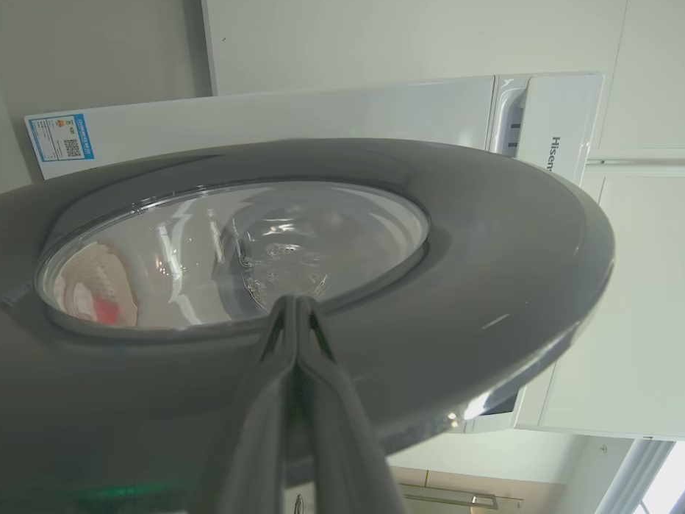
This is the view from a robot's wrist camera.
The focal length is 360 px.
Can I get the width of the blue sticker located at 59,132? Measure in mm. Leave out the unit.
60
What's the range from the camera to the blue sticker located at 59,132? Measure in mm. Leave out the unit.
506
